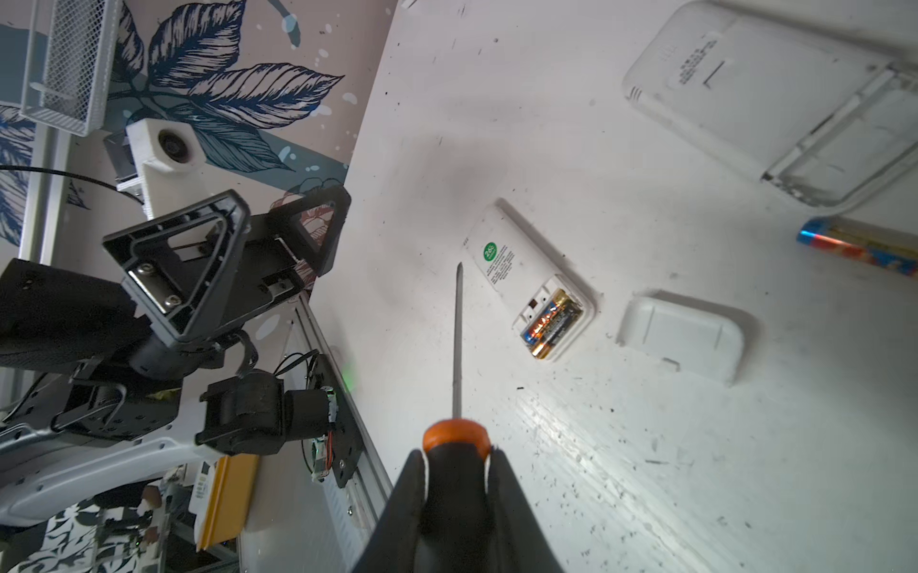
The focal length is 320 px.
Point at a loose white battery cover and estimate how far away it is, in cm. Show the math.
Pixel: (680, 337)
Endpoints: (673, 363), (692, 307)
Apparent size = √((692 − 673)² + (363 − 307)²) = 59 px
True size ≈ 3.0 cm
Distance from the camera = focal length × true size / apparent size = 320 × 3.0 / 59 = 16.3 cm
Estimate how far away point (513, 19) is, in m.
0.32
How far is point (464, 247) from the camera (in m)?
0.32
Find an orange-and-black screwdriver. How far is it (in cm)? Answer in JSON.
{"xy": [455, 436], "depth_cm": 8.5}
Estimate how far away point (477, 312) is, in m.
0.29
